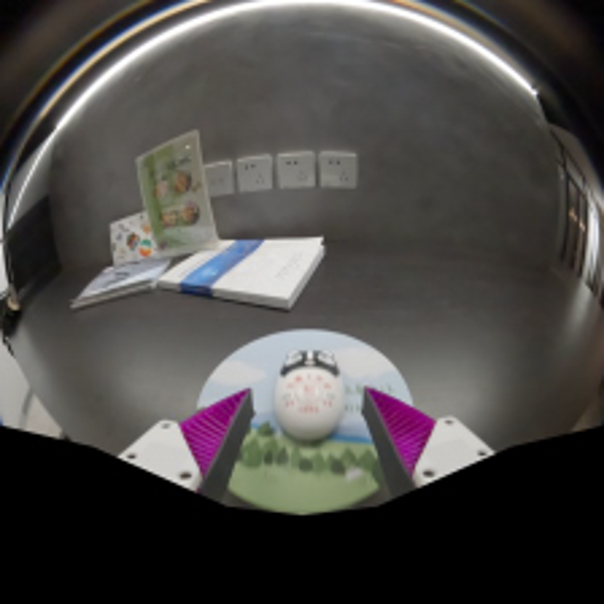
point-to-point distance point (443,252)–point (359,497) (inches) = 24.0
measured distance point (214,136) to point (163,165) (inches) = 6.0
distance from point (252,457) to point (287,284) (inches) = 10.4
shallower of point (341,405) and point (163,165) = point (341,405)
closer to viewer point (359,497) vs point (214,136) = point (359,497)
